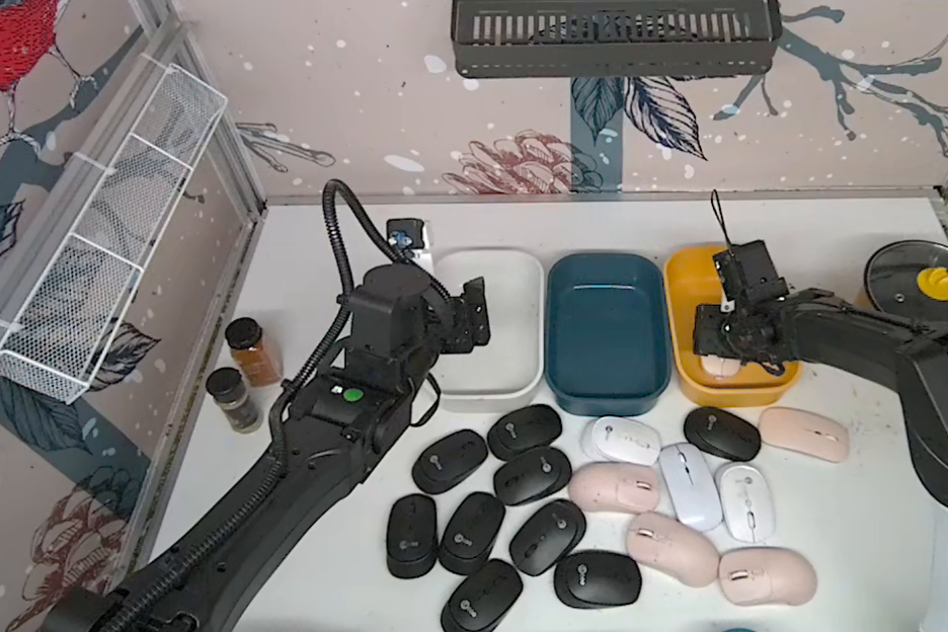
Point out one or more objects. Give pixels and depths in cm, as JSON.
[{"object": "black hanging wire basket", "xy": [584, 22], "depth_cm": 106.6}, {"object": "black mouse", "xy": [535, 474], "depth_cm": 89.6}, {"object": "black mouse near boxes", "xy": [710, 429], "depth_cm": 92.8}, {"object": "brown spice jar", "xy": [257, 358], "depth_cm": 96.7}, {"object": "black mouse", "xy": [412, 521], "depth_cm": 86.4}, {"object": "black mouse top", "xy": [525, 429], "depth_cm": 94.0}]
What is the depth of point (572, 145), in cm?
121.0
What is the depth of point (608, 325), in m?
1.060
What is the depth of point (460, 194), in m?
1.278
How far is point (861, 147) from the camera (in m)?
1.212
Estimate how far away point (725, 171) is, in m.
1.244
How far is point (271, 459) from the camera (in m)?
0.536
